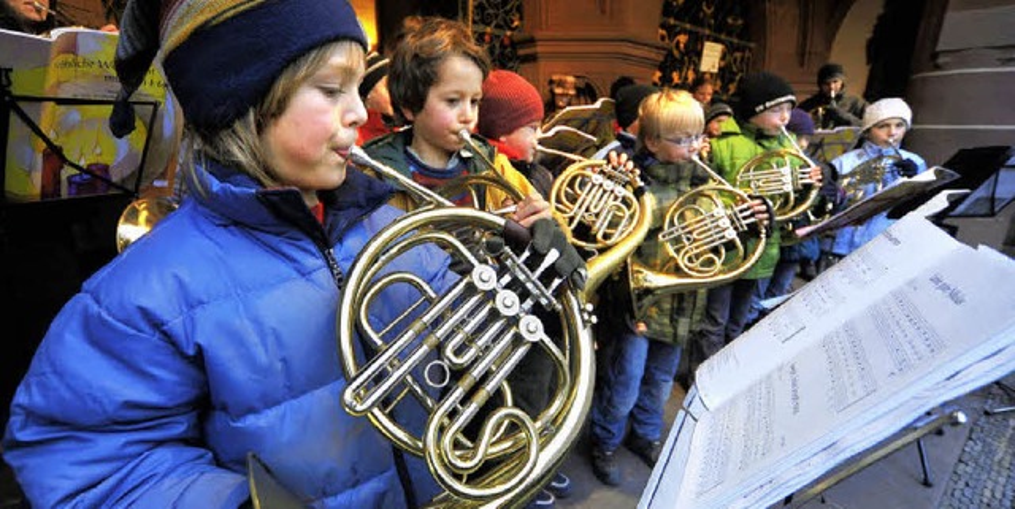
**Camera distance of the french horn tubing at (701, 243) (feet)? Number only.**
5.2

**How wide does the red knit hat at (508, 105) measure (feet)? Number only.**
0.5

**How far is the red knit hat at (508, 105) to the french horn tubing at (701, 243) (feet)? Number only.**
2.0

